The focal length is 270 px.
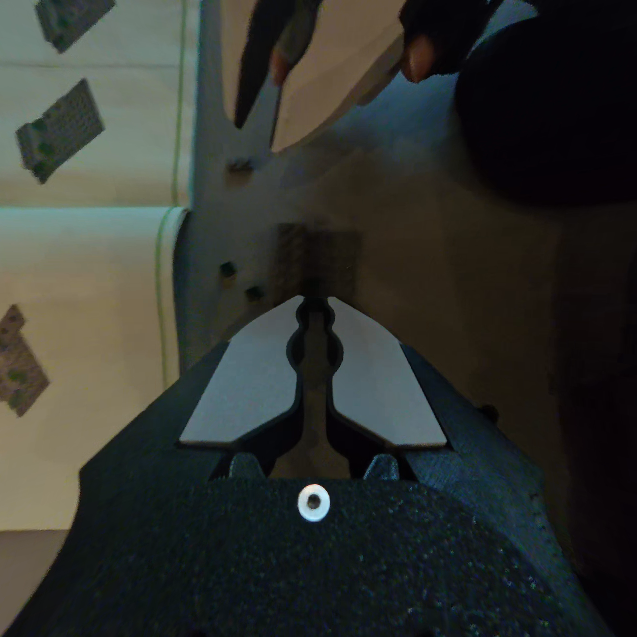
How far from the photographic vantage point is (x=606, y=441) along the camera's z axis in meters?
0.164

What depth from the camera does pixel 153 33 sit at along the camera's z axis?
0.183 metres

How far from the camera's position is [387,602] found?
0.038 m

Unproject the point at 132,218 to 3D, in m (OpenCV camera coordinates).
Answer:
(-0.107, -0.058, 0.154)

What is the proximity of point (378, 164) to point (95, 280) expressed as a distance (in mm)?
186

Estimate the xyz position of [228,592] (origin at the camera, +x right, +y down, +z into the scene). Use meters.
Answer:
(-0.013, 0.040, 0.039)

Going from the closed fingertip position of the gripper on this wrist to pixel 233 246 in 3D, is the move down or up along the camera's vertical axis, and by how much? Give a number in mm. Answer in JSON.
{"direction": "up", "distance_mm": 37}

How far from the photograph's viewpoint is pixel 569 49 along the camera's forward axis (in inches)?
6.62

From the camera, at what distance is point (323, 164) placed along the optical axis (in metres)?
0.179

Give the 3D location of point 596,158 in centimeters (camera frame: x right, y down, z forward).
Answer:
(16.8, -9.7, 16.2)

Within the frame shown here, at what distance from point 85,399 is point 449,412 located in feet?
0.617

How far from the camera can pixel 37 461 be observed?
152 millimetres

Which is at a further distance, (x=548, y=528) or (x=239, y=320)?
(x=239, y=320)

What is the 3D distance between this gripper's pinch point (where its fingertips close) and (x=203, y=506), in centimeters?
10.7

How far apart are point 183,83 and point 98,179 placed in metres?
0.086

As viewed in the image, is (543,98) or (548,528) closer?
(548,528)

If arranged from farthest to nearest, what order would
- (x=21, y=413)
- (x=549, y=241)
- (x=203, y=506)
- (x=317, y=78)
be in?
(x=549, y=241) > (x=21, y=413) > (x=317, y=78) > (x=203, y=506)

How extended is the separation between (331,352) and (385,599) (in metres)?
0.070

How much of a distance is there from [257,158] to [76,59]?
0.139 meters

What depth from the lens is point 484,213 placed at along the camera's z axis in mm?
178

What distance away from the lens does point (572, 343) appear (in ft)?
0.557

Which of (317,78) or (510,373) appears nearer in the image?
(317,78)

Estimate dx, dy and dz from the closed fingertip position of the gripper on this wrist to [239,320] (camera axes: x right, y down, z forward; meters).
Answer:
(-0.048, 0.011, 0.023)

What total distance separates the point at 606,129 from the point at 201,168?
25.4 centimetres

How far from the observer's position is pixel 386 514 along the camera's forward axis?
48mm

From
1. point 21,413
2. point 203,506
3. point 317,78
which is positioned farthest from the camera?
point 21,413

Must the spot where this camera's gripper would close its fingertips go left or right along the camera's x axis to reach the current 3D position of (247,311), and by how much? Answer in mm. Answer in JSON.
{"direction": "left", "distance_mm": 44}
